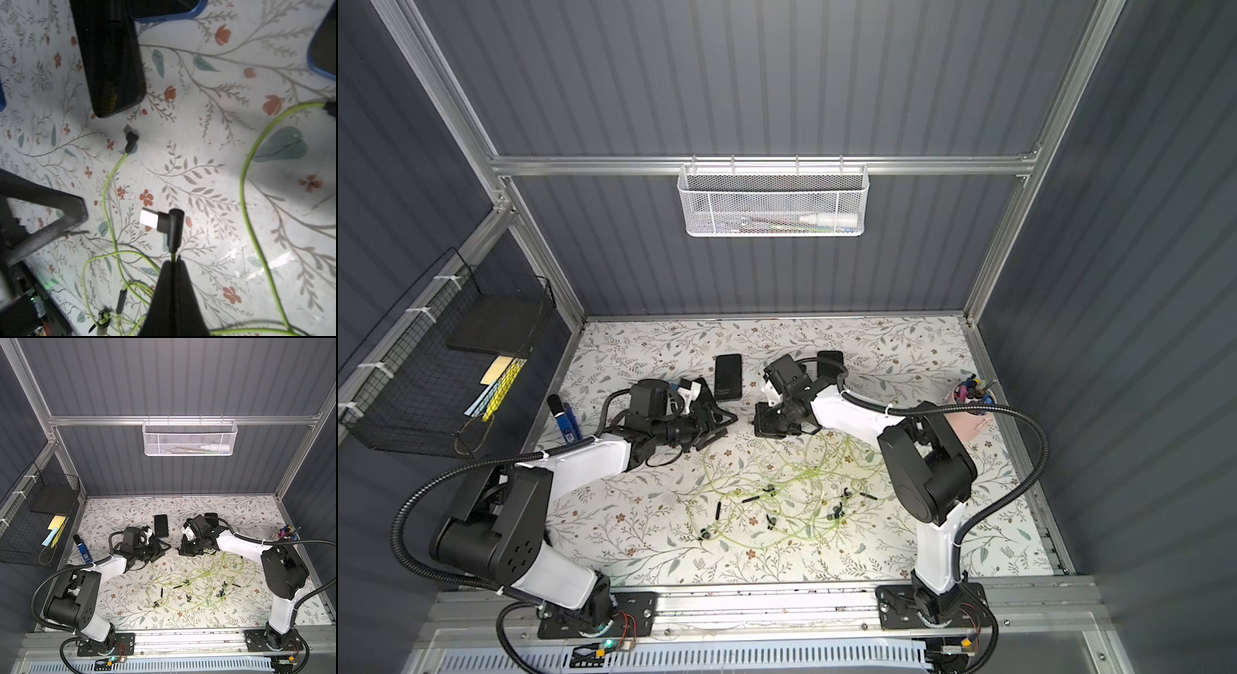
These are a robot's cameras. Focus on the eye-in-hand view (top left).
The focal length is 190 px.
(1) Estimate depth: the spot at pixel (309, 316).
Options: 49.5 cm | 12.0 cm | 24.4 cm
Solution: 12.0 cm
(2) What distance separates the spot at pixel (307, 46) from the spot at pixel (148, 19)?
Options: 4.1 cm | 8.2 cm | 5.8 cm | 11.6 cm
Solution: 11.6 cm
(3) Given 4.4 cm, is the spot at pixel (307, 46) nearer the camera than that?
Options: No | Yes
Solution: No
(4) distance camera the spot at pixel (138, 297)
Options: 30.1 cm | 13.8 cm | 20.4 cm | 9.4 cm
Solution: 20.4 cm
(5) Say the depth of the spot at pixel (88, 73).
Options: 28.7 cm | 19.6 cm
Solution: 19.6 cm
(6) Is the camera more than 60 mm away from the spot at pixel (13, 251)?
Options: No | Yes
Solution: Yes
